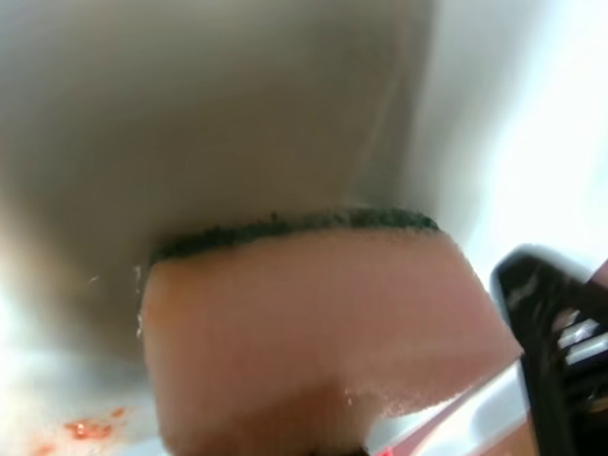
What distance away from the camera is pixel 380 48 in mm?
64

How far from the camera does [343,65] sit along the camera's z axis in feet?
0.205

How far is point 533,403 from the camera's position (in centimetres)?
12.6

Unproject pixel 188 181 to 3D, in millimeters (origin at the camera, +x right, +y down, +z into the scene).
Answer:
(-18, -7, 62)

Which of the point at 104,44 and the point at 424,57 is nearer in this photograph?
the point at 104,44

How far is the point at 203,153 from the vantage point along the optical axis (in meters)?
0.060

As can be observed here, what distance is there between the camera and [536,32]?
7.7 centimetres

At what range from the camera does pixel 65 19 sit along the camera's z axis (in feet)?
0.137

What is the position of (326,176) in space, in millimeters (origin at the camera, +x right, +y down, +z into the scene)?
(4, -9, 75)

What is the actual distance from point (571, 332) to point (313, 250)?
94mm

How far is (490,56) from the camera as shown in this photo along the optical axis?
76 mm

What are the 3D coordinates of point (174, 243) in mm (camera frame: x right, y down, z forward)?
(-22, 3, 69)

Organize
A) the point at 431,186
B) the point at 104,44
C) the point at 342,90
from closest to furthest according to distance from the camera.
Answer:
the point at 104,44 → the point at 342,90 → the point at 431,186

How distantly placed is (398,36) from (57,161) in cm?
5.2

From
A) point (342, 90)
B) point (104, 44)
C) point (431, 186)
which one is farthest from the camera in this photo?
point (431, 186)

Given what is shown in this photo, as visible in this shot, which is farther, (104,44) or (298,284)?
(298,284)

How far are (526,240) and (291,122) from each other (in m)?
0.099

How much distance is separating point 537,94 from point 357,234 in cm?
4.8

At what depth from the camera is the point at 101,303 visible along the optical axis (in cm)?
6.9

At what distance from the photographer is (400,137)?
0.078m

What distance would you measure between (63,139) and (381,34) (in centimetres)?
4.7

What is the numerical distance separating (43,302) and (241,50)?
0.050 m

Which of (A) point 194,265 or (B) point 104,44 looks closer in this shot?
(B) point 104,44
